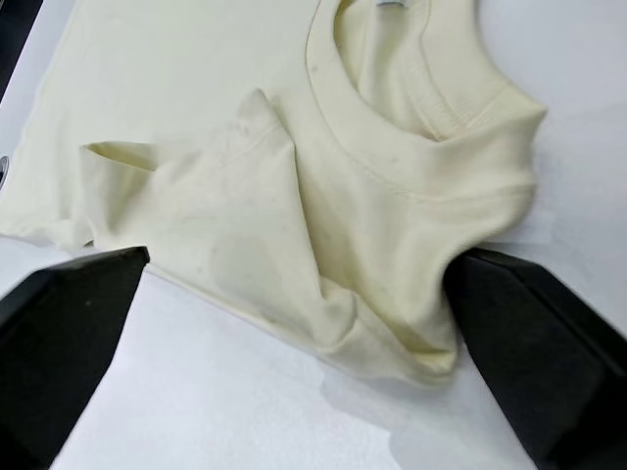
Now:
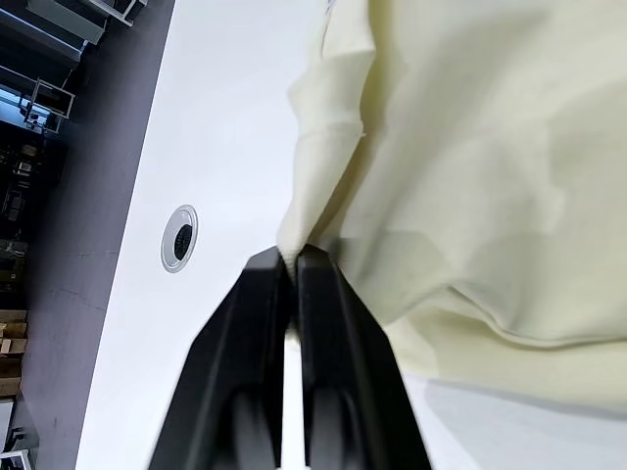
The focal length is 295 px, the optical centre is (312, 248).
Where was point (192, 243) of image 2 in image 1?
out of view
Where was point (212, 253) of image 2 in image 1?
out of view
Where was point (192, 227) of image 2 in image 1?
out of view
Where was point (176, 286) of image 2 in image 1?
out of view
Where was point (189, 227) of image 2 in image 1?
out of view
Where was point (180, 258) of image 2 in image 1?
out of view
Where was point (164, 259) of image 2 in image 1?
out of view
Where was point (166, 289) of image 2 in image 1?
out of view
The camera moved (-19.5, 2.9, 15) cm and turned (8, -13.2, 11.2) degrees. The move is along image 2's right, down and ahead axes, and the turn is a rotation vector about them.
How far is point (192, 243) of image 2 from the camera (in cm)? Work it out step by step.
Match in image 1: out of view, so can't triangulate
Estimated depth ≈ 26.0 cm
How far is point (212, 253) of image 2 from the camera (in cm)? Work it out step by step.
Match in image 1: out of view, so can't triangulate
Estimated depth ≈ 23.6 cm
